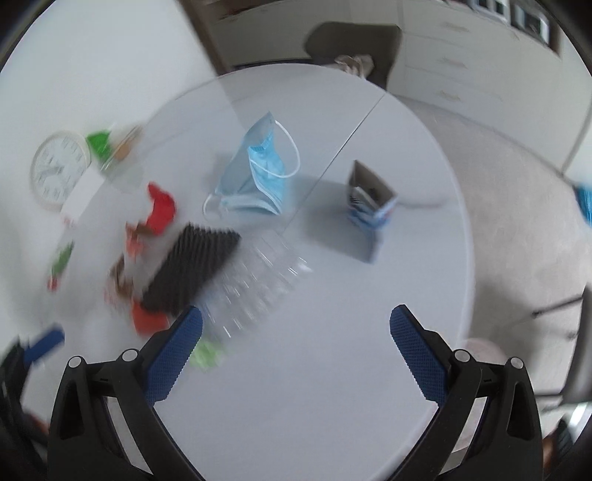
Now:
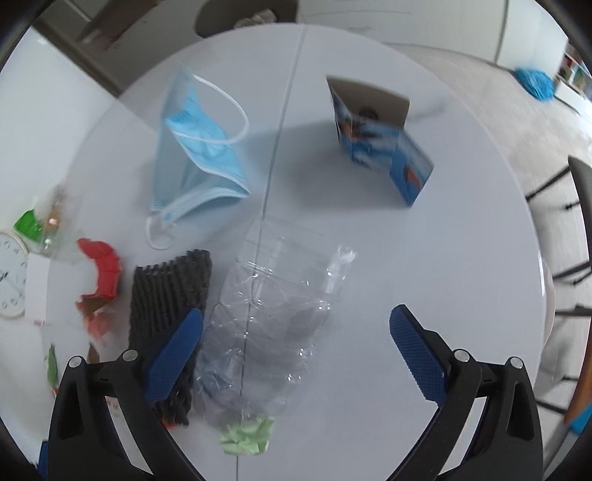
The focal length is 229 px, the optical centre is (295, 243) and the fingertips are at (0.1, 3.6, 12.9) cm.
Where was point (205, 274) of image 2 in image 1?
[232, 248]
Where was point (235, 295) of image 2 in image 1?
[243, 267]
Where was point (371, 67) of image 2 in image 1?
[409, 154]
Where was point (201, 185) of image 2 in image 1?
[253, 194]
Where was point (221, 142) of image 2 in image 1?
[277, 175]
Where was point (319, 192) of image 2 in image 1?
[320, 231]
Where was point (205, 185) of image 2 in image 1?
[255, 196]
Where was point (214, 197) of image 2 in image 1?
[258, 205]
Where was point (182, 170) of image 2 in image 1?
[245, 178]
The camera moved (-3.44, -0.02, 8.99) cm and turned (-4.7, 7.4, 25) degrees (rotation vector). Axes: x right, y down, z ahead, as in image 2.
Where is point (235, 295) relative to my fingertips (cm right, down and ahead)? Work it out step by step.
Same point in image 1: (243, 267)
Lens distortion: too large to triangulate
Estimated depth ≈ 16.5 cm
Right of the camera ≈ -4.5 cm
Down from the camera ≈ 3.9 cm
From the fingertips = (right, down, depth) - fingertips = (-4.5, 3.9, 16.5) - (0.1, 3.6, 12.9) = (-4.6, 0.3, 3.6) cm
Is that point where the fingertips would close? no
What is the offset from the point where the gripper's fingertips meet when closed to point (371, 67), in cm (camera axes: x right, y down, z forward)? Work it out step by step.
Same point in image 1: (409, 154)
Lens distortion: too large to triangulate
Estimated depth ≈ 18.8 cm
Right of the camera ≈ 8.5 cm
Down from the camera ≈ -19.8 cm
From the fingertips = (right, down, depth) - fingertips = (8.5, -19.8, 18.8) - (0.1, 3.6, 12.9) = (8.4, -23.4, 5.9) cm
Is that point where the fingertips would close? no
